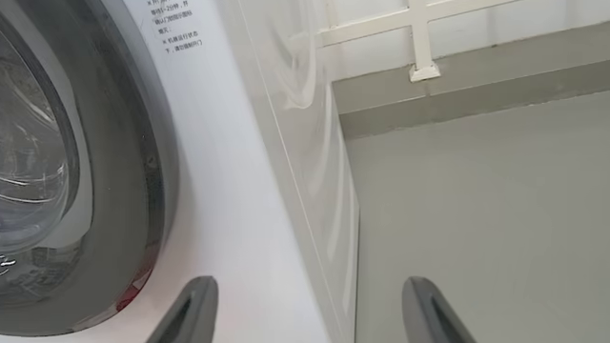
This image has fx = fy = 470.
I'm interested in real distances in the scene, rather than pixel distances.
The spot at pixel x=5, y=53 lies at a distance from the spot at pixel x=523, y=180 of about 89.4 cm.
The camera depth at the spot at pixel x=159, y=5 is 36.6 cm.
The direct distance between the spot at pixel x=60, y=220 and the spot at pixel x=540, y=182 works out to 85.6 cm.
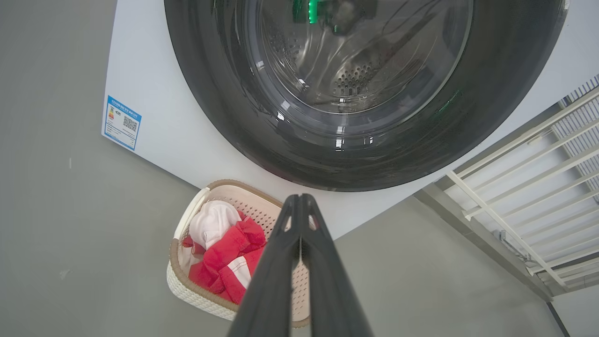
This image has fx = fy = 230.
The spot at pixel x=67, y=95 lies at a distance from the spot at pixel x=84, y=216 of about 30.3 cm.
The camera depth at the spot at pixel x=144, y=251 is 45.0 cm.
The direct distance between the spot at pixel x=98, y=38 and the spot at pixel x=149, y=113 works out to 42.4 cm.
